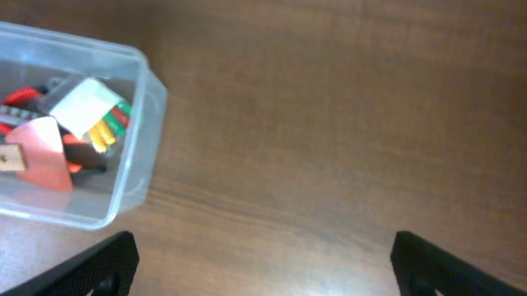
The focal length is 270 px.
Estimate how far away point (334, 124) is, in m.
0.363
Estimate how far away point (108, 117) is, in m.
0.331
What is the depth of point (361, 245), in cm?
34.9
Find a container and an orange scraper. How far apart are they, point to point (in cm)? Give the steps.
Container: pixel (44, 56), depth ≈ 32.9 cm
Orange scraper: pixel (37, 135), depth ≈ 32.5 cm
Difference across the image ≈ 9.9 cm
Depth difference = 32.9 - 32.5 = 0.4 cm
Straight-line distance = √(difference across the image² + depth difference²) = √(9.9² + 0.4²) = 9.9 cm
